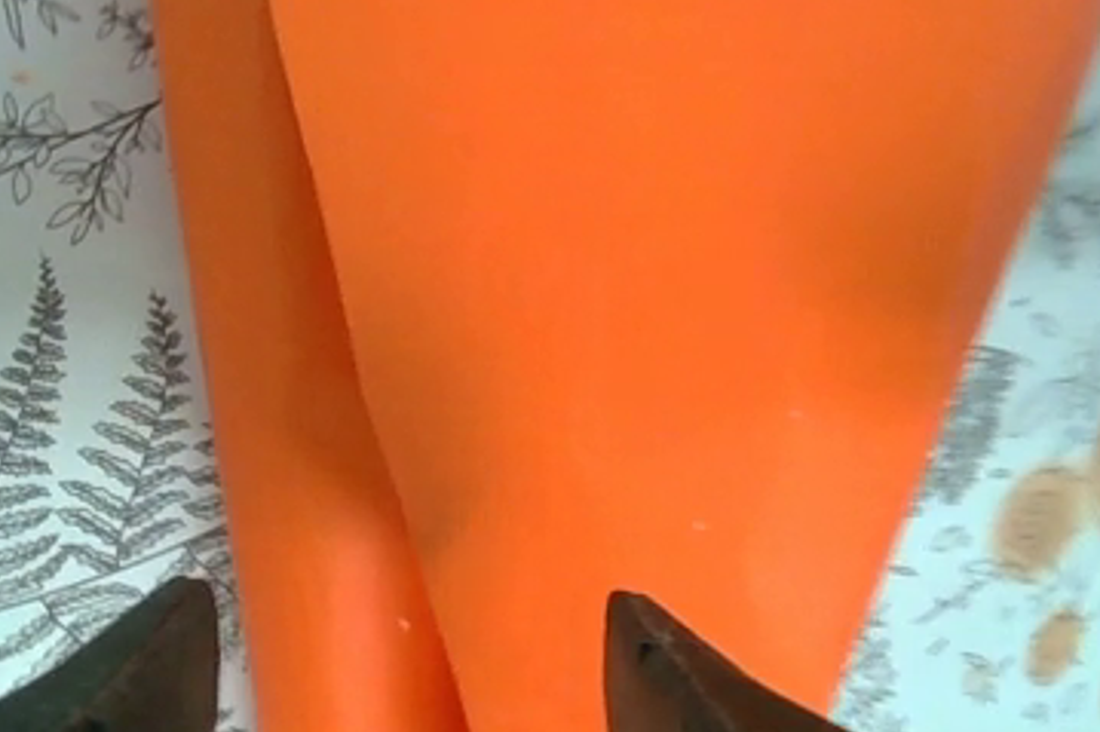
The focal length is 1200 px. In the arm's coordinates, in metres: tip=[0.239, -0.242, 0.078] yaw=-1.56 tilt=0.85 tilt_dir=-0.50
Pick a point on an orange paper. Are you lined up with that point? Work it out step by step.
Orange paper: pixel (626, 75)
Where the gripper would land if lowered straight down: (304, 554)
Error right in the image ~ 0.043 m
Error up in the image ~ 0.070 m
Image right, in the arm's axes = (cos(yaw), sin(yaw)) = (cos(-1.56), sin(-1.56)) = (0.011, -1.000)
Image up, in the arm's axes = (-sin(yaw), cos(yaw)) = (1.000, 0.011)
Move = error right * image right + error up * image up = 0.043 * (0.011, -1.000) + 0.070 * (1.000, 0.011) = (0.070, -0.042) m
New position = tip + move = (0.239, -0.242) + (0.070, -0.042) = (0.309, -0.284) m
Length of the move = sqrt(0.070**2 + (-0.042)**2) = 0.082 m
Lined up (within 0.02 m)? 0.082 >= 0.02, so no
